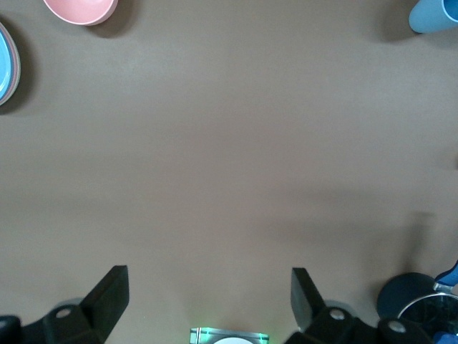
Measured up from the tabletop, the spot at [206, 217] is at 0.0 cm.
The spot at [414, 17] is 1.5 cm above the tabletop.
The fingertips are 43.3 cm off the tabletop.
